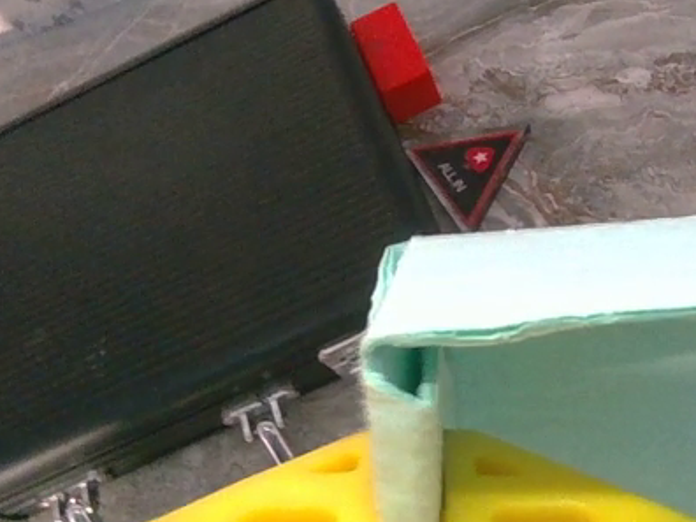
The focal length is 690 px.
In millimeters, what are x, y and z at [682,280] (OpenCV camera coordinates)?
(39, 2, 77)

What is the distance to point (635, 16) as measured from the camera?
1.181 ft

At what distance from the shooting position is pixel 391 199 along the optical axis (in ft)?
0.943

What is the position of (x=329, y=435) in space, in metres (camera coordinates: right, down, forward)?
(-0.008, 0.080, 0.325)

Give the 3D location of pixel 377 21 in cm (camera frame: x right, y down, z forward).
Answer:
(1.6, -13.5, 38.2)

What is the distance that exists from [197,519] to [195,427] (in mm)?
252

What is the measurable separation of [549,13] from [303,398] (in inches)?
9.95

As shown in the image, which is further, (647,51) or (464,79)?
(464,79)

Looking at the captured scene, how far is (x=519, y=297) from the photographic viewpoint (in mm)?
77

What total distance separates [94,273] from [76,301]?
15 millimetres

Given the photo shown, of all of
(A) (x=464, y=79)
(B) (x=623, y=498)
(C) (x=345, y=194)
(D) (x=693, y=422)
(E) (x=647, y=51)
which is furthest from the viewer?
(A) (x=464, y=79)

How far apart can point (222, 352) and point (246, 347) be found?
11mm

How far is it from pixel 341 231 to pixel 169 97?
135 mm

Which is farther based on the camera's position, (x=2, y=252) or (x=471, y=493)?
(x=2, y=252)

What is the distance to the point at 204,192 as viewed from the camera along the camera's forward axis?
325 mm

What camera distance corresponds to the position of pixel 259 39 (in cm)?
35.5

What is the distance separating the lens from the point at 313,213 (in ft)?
0.977

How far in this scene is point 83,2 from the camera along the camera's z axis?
1.793 feet

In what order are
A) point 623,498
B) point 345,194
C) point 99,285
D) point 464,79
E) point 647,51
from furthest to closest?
1. point 464,79
2. point 647,51
3. point 99,285
4. point 345,194
5. point 623,498

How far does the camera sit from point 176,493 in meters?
0.340

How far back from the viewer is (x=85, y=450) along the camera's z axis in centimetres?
30.2

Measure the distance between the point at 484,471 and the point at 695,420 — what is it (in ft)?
0.276

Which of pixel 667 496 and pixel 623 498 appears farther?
pixel 667 496
